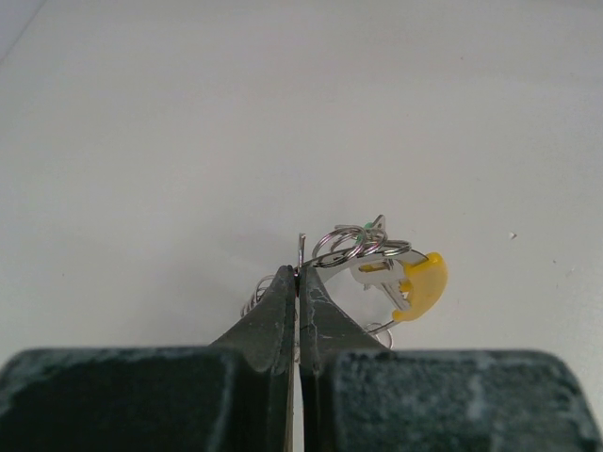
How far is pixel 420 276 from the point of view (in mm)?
172

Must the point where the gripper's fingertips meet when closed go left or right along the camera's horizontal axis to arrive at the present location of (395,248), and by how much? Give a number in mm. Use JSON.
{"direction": "right", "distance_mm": 38}

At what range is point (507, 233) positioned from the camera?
263mm

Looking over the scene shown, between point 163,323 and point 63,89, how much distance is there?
324 mm

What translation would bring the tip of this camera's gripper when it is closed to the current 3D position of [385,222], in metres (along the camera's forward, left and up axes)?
(0.140, -0.061, 0.021)

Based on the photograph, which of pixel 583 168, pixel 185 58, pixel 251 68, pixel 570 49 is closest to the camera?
pixel 583 168

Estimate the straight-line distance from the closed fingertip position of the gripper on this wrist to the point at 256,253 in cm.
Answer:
16.6

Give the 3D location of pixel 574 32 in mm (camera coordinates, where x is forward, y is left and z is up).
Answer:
(303, -206, 146)

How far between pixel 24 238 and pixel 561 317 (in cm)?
45.1

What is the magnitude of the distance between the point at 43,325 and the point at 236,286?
0.181 m

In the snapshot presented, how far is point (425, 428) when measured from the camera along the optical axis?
30 millimetres

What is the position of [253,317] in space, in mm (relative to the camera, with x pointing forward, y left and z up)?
(96, 11, -22)

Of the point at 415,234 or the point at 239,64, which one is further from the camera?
the point at 239,64

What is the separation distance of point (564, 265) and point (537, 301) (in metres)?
0.029

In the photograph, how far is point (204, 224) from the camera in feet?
1.104

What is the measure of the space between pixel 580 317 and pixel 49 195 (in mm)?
457

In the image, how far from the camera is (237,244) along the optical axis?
1.049ft

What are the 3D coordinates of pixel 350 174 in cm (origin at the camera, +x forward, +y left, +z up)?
(31.4, -3.7, 3.9)

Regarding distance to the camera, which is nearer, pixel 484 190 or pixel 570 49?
pixel 484 190

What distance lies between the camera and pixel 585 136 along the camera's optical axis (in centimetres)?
27.1

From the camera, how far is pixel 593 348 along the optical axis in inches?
8.85

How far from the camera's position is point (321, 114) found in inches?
13.53

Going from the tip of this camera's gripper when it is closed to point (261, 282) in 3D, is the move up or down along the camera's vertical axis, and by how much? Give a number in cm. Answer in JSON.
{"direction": "down", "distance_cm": 2.3}

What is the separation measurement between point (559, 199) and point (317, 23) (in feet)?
0.864

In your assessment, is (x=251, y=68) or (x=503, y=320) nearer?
(x=503, y=320)

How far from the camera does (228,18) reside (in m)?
0.428

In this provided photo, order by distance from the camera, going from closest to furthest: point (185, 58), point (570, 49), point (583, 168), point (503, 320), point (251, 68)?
point (503, 320) → point (583, 168) → point (570, 49) → point (251, 68) → point (185, 58)
